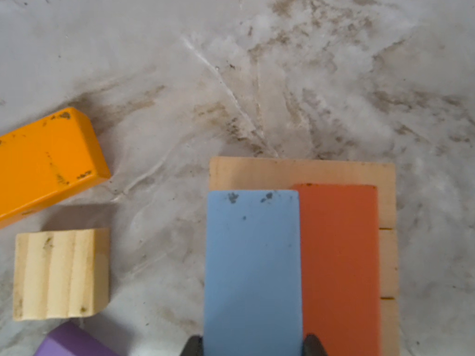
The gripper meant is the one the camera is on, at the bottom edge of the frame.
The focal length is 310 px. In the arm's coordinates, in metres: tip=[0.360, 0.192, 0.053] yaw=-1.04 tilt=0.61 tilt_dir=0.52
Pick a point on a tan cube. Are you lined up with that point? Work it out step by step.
Tan cube: at (61, 274)
Spot straight below the gripper: (249, 352)
Offset right in the picture ≈ -0.069 m
Offset up in the picture ≈ 0.019 m
Picture right, in the arm's axes = (cos(yaw), sin(yaw)) = (cos(-1.04), sin(-1.04)) = (0.506, -0.862)
Picture up, in the arm's axes = (-sin(yaw), cos(yaw)) = (0.862, 0.506)
Move = offset right · picture right + offset up · picture up = -0.069 · (0.506, -0.862) + 0.019 · (0.862, 0.506) = (-0.019, 0.069) m
Target = tip + move = (0.360, 0.192) + (-0.019, 0.069) = (0.341, 0.261) m
Length of the move = √((-0.019)² + 0.069²) = 0.072 m
Lined up (within 0.02 m)? 0.072 ≥ 0.02, so no
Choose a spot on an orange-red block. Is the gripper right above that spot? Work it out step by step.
Orange-red block: at (340, 274)
Spot straight below the gripper: (249, 352)
Offset right in the picture ≈ 0.031 m
Offset up in the picture ≈ 0.020 m
Picture right, in the arm's axes = (cos(yaw), sin(yaw)) = (cos(-1.04), sin(-1.04)) = (0.506, -0.862)
Picture up, in the arm's axes = (-sin(yaw), cos(yaw)) = (0.862, 0.506)
Move = offset right · picture right + offset up · picture up = 0.031 · (0.506, -0.862) + 0.020 · (0.862, 0.506) = (0.033, -0.017) m
Target = tip + move = (0.360, 0.192) + (0.033, -0.017) = (0.393, 0.175) m
Length of the move = √(0.033² + (-0.017)²) = 0.037 m
Lined up (within 0.02 m)? 0.037 ≥ 0.02, so no
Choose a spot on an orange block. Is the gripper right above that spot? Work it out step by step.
Orange block: at (17, 174)
Spot straight below the gripper: (249, 352)
Offset right in the picture ≈ -0.089 m
Offset up in the picture ≈ 0.054 m
Picture right, in the arm's axes = (cos(yaw), sin(yaw)) = (cos(-1.04), sin(-1.04)) = (0.506, -0.862)
Picture up, in the arm's axes = (-sin(yaw), cos(yaw)) = (0.862, 0.506)
Move = offset right · picture right + offset up · picture up = -0.089 · (0.506, -0.862) + 0.054 · (0.862, 0.506) = (0.002, 0.104) m
Target = tip + move = (0.360, 0.192) + (0.002, 0.104) = (0.362, 0.296) m
Length of the move = √(0.002² + 0.104²) = 0.104 m
Lined up (within 0.02 m)? 0.104 ≥ 0.02, so no
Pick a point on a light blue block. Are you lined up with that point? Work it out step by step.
Light blue block: at (251, 284)
Spot straight below the gripper: (249, 352)
Offset right in the picture ≈ 0.000 m
Offset up in the picture ≈ 0.020 m
Picture right, in the arm's axes = (cos(yaw), sin(yaw)) = (cos(-1.04), sin(-1.04)) = (0.506, -0.862)
Picture up, in the arm's axes = (-sin(yaw), cos(yaw)) = (0.862, 0.506)
Move = offset right · picture right + offset up · picture up = 0.000 · (0.506, -0.862) + 0.020 · (0.862, 0.506) = (0.017, 0.010) m
Target = tip + move = (0.360, 0.192) + (0.017, 0.010) = (0.377, 0.202) m
Length of the move = √(0.017² + 0.010²) = 0.01972 m
Lined up (within 0.02 m)? 0.01972 < 0.02, so yes
